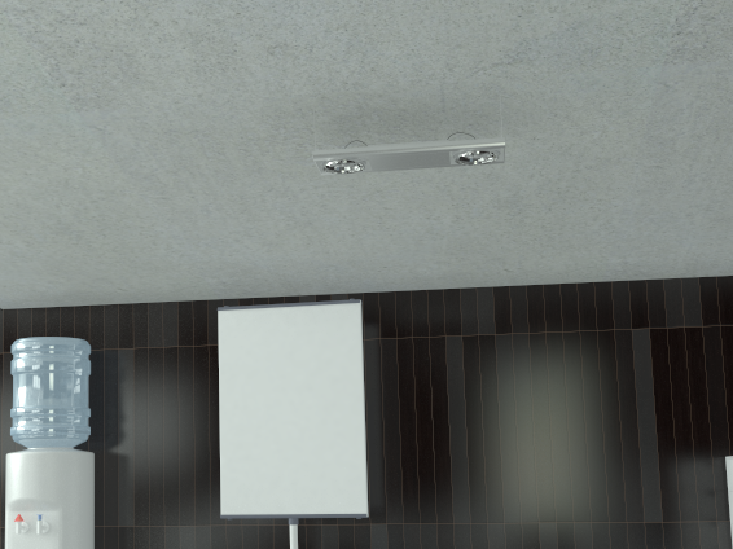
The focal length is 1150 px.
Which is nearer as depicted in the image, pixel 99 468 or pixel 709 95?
pixel 709 95

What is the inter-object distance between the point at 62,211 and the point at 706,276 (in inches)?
114

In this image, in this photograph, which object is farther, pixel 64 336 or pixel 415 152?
pixel 64 336

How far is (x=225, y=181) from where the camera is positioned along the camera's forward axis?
14.0 feet

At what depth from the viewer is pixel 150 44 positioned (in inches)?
132

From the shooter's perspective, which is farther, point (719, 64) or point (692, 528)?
point (692, 528)

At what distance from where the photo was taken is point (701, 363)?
17.5ft

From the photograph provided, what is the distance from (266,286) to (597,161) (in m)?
1.86

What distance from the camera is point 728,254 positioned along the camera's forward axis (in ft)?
16.8

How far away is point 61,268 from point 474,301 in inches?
76.2

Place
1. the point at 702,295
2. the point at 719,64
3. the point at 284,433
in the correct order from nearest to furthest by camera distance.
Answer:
the point at 719,64
the point at 284,433
the point at 702,295

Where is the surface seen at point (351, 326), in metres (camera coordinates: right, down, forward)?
(-0.07, 0.23, 5.10)

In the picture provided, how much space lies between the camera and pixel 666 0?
3235 millimetres

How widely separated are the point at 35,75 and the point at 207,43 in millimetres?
574

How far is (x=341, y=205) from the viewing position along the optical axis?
4518 mm

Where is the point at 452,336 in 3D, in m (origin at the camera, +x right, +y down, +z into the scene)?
(0.40, 0.29, 5.48)

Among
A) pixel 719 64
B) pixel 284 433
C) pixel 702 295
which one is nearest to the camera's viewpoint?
pixel 719 64

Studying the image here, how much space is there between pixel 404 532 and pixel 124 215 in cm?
199

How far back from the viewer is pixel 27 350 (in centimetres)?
521

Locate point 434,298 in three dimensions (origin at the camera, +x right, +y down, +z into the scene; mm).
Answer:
(320, 116, 5521)

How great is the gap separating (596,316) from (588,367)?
0.24 m

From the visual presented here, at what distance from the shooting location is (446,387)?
17.8 feet

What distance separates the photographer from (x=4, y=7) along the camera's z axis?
124 inches
